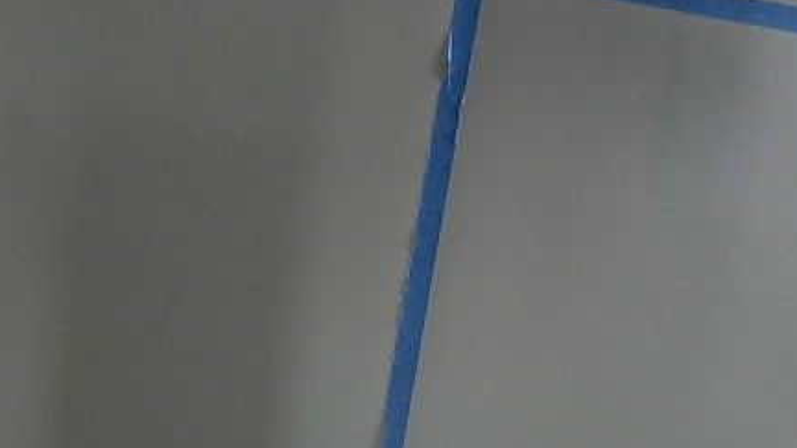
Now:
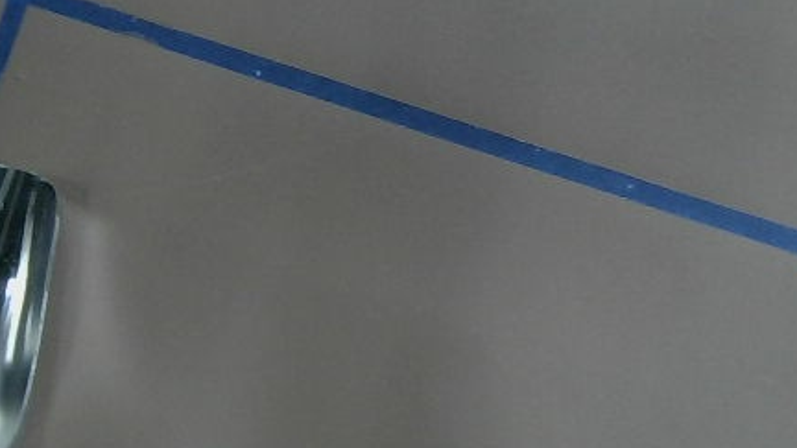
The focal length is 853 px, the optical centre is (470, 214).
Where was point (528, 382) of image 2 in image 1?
[85, 141]
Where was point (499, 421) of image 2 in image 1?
[59, 189]
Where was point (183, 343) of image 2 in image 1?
out of view
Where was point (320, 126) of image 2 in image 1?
out of view
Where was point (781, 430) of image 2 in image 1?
[375, 153]
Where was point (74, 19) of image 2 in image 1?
out of view
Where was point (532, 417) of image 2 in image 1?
[96, 179]
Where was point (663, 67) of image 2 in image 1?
out of view
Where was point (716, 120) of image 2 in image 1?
out of view
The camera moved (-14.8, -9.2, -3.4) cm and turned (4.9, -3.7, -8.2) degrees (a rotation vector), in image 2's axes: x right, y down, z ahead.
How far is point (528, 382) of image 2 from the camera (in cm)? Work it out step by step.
Match in image 1: (85, 141)
Lens distortion: small
Corrected for the turn = (85, 141) rotated by (-4.9, 3.7, 8.2) degrees = (160, 166)
Parallax in x = 160 − 528 = -368 px
Pixels from centre = 160 − 470 = -310 px
Depth = (focal length × move right − pixels from centre × move ahead) / parallax = (853 × (-14.8) − (-310) × (-3.4)) / (-368) = (-12624.4 − 1054) / (-368) = -13678.4 / (-368) = 37.2 cm
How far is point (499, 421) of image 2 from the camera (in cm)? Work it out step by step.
Match in image 1: (59, 189)
Lens distortion: small
Corrected for the turn = (59, 189) rotated by (-4.9, 3.7, 8.2) degrees = (128, 209)
Parallax in x = 128 − 499 = -371 px
Pixels from centre = 128 − 470 = -342 px
Depth = (focal length × move right − pixels from centre × move ahead) / parallax = (853 × (-14.8) − (-342) × (-3.4)) / (-371) = (-12624.4 − 1162.8) / (-371) = -13787.2 / (-371) = 37.2 cm
